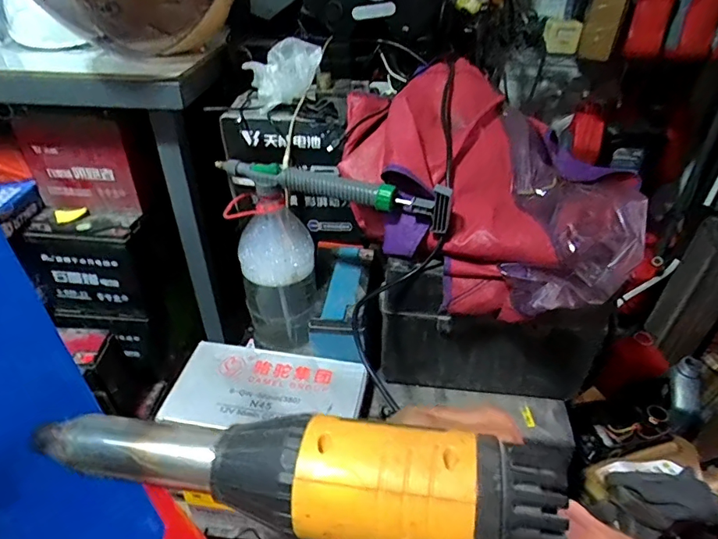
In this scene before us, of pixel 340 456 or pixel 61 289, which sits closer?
pixel 340 456

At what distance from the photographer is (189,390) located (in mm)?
639

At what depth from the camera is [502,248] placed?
21.83 inches

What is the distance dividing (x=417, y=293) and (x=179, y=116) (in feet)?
1.491

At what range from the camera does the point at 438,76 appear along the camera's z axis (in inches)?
26.79

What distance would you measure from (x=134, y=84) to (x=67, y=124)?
0.596 ft

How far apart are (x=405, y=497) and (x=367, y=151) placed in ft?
1.519

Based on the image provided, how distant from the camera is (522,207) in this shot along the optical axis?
618 mm

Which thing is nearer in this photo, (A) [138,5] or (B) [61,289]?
(A) [138,5]

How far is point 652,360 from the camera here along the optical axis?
1.036 metres

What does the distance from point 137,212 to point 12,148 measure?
0.250m

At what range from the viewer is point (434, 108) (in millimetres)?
638

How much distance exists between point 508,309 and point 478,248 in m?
0.077

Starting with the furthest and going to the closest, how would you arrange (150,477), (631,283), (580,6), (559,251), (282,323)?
(631,283)
(580,6)
(282,323)
(559,251)
(150,477)

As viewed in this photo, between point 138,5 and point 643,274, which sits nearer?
point 138,5

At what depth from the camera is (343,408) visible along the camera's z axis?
62.3cm

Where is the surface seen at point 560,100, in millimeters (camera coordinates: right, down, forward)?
(498, -417, 1213)

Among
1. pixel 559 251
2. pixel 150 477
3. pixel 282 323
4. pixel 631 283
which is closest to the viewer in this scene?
pixel 150 477

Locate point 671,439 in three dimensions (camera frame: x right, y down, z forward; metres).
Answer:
(0.524, 0.284, 0.823)

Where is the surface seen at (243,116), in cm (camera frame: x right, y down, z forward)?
(-16.7, -22.1, 70.7)

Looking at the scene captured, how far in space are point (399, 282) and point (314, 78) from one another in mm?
348

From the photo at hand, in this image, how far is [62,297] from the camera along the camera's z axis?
88.7cm

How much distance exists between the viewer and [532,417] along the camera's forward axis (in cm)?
65.9
